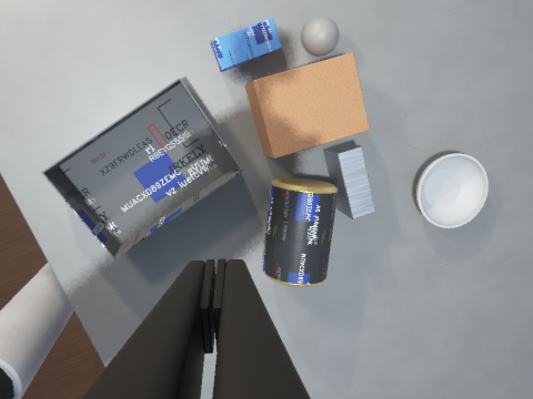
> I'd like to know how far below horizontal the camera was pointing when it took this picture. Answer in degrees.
74
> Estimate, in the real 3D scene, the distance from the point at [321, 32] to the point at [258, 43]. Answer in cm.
6.6
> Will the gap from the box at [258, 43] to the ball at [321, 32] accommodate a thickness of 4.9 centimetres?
no
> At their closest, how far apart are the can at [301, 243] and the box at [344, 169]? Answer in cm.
0.6
